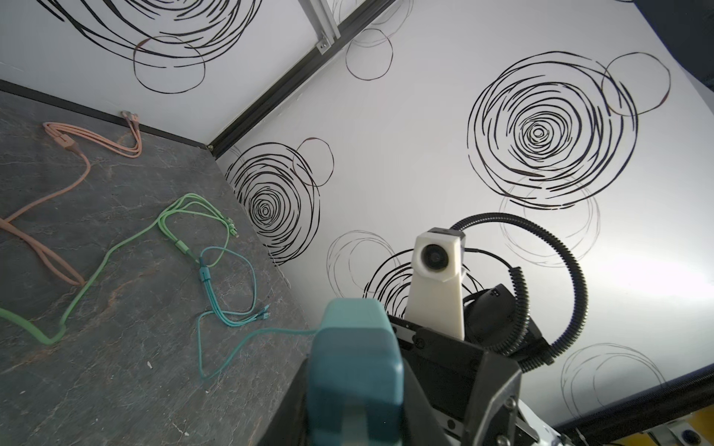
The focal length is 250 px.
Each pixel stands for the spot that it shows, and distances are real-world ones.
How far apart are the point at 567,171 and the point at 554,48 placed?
0.820ft

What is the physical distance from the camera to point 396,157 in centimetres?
62.0

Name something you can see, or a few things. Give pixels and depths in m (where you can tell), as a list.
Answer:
- teal cable [236,351]
- charger [355,367]: 0.067 m

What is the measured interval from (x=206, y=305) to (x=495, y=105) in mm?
697

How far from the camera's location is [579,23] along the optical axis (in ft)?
1.725

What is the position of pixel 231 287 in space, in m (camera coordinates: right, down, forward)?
(-0.236, 0.109, 0.479)

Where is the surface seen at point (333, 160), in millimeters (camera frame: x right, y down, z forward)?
(-57, -163, 656)

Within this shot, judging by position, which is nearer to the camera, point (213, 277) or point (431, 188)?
point (213, 277)

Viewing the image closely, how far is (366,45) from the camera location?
625 mm

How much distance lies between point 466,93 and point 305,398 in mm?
667

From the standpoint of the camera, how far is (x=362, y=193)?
643 mm

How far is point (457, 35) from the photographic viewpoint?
57.8 centimetres

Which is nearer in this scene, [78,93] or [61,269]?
[61,269]

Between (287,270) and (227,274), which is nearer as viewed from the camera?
(227,274)

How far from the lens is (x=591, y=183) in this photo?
533mm

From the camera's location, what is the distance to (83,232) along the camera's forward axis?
318 millimetres

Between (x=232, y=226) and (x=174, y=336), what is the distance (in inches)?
10.54

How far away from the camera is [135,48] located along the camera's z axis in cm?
41.2
